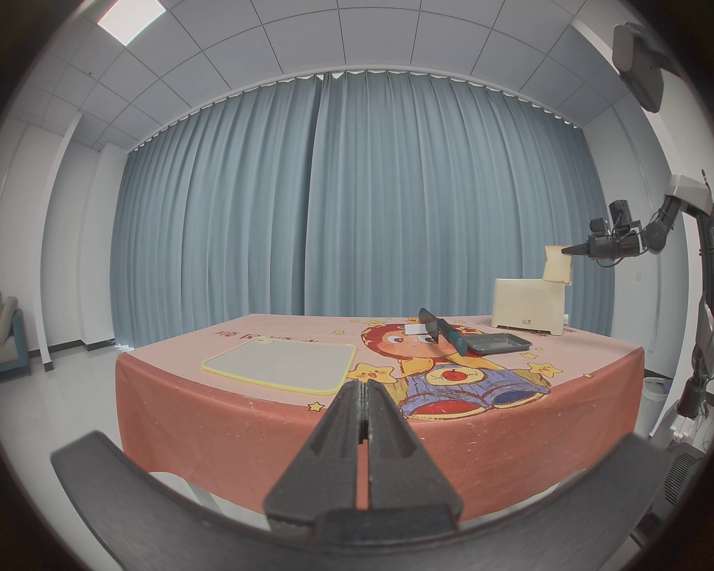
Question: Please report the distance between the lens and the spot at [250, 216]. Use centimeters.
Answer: about 128.7 cm

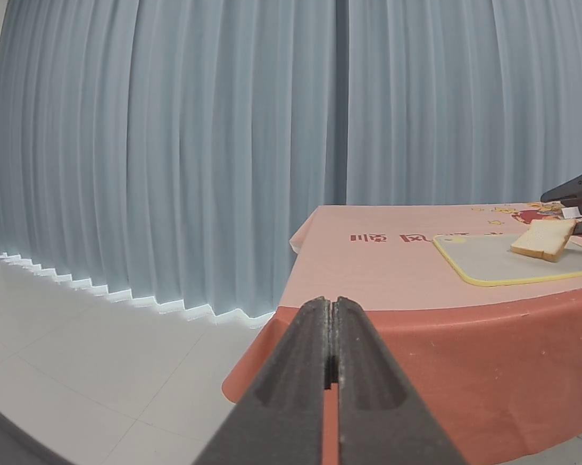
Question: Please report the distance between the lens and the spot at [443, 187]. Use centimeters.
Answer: about 120.5 cm

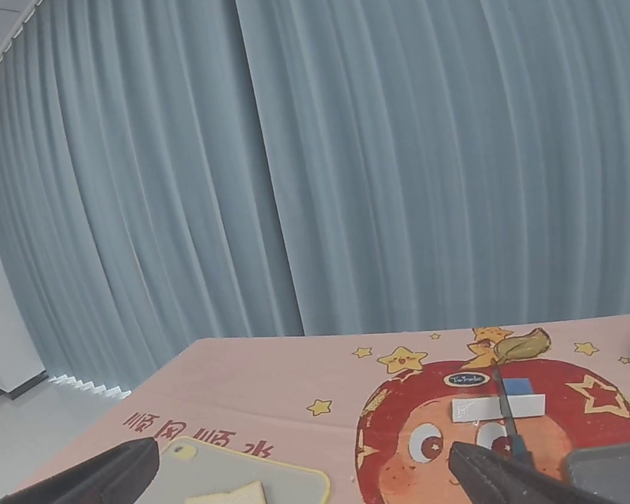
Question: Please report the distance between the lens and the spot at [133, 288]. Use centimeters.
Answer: about 155.6 cm

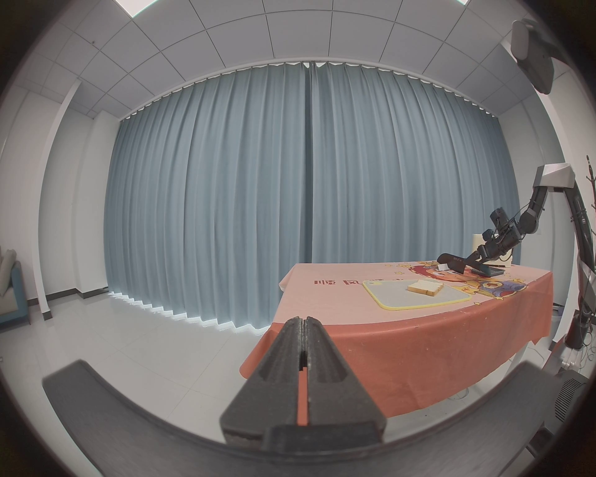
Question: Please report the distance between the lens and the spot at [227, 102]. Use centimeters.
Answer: about 131.4 cm

